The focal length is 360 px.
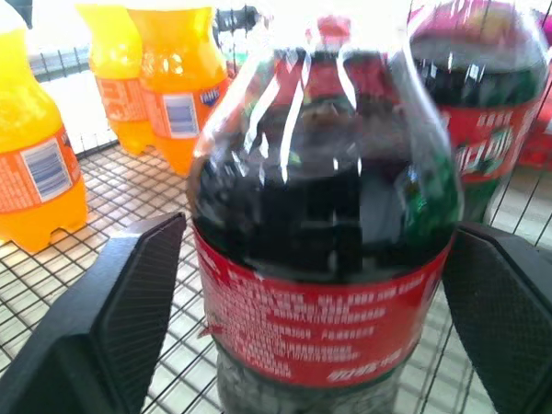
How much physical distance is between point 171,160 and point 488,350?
0.252 meters

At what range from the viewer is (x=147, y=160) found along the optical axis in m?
0.319

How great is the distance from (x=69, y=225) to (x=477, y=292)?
0.790ft

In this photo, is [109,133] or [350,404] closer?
[350,404]

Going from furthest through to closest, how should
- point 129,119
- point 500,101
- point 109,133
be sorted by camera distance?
point 109,133
point 129,119
point 500,101

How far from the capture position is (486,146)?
13.9 centimetres

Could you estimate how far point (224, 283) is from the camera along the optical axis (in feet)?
0.224

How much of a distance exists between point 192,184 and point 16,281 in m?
0.201

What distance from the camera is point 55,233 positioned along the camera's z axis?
0.805 ft

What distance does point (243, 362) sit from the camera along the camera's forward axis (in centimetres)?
8.0

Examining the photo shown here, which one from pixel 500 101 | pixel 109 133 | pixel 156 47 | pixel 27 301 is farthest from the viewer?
pixel 109 133

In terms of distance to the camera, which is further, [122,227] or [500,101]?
[122,227]

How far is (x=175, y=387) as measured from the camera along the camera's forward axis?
154 mm

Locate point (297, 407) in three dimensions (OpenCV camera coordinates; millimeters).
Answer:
(5, 46, 83)

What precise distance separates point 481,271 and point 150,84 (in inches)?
9.38

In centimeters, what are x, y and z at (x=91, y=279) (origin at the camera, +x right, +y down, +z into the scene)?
(-3.3, 1.3, 6.4)

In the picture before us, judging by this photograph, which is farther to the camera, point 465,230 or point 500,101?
point 500,101

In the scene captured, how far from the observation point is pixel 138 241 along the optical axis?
74mm

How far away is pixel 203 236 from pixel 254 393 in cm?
4.6

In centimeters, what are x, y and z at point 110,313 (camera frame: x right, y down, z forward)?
(-2.7, 1.8, 5.9)

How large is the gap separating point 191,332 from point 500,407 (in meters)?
0.138

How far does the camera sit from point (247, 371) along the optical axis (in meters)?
0.082

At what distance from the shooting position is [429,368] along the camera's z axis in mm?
157
